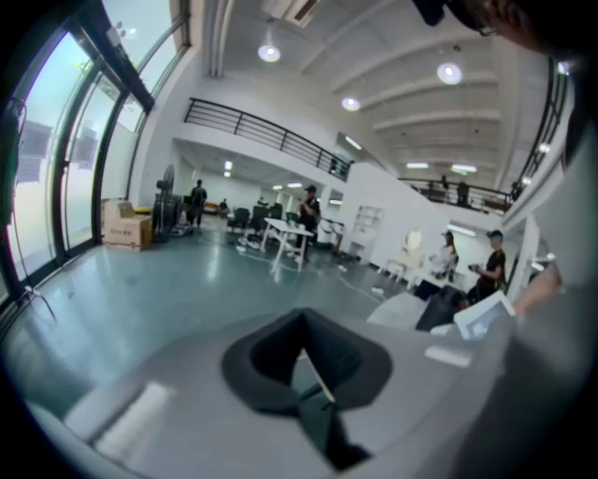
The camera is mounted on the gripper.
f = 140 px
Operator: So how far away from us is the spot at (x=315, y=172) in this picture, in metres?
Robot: Approx. 4.61m.
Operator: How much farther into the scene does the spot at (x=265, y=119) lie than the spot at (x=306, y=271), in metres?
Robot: Approx. 0.91m.
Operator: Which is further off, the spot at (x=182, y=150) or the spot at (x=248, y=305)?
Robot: The spot at (x=182, y=150).
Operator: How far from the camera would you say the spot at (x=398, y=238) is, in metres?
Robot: Approx. 3.59m.
